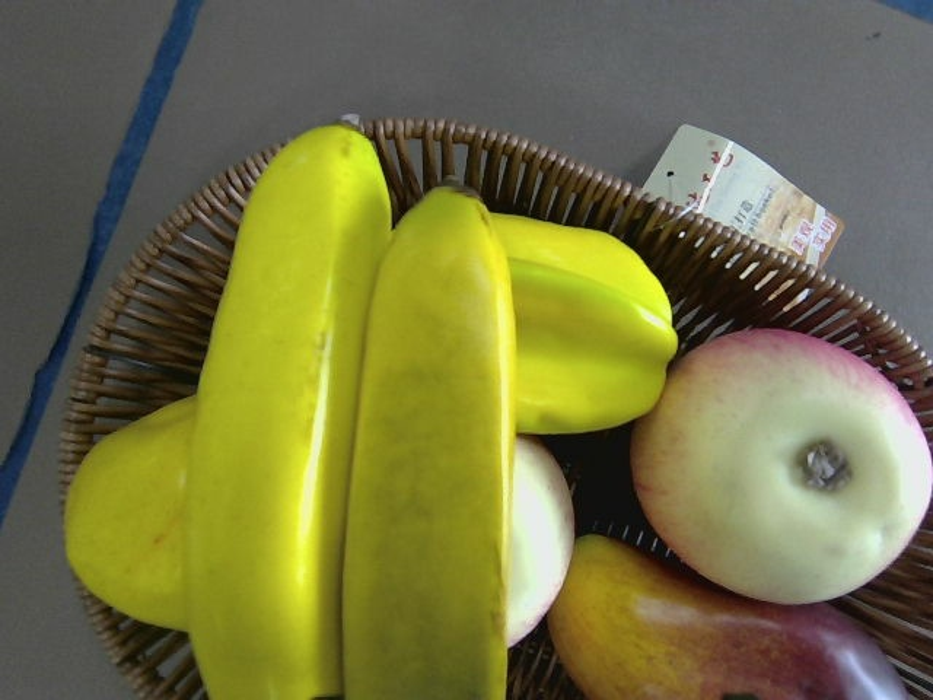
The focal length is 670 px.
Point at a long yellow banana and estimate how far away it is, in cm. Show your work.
Location: (426, 575)
Endpoints: (356, 441), (512, 447)
Apparent span = sqrt((512 - 356)**2 + (447 - 441)**2) = 156 px
Physical span ~ 3.5 cm
Depth = focal length * physical span / apparent span = 670 * 3.5 / 156 = 15.0 cm
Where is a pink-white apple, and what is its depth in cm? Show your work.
Location: (782, 473)
Endpoints: (708, 578), (855, 355)
Apparent span = sqrt((855 - 708)**2 + (578 - 355)**2) = 267 px
Physical span ~ 7.7 cm
Depth = focal length * physical span / apparent span = 670 * 7.7 / 267 = 19.3 cm
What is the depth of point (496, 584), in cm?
14.7
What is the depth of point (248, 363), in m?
0.156
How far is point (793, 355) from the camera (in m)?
0.190
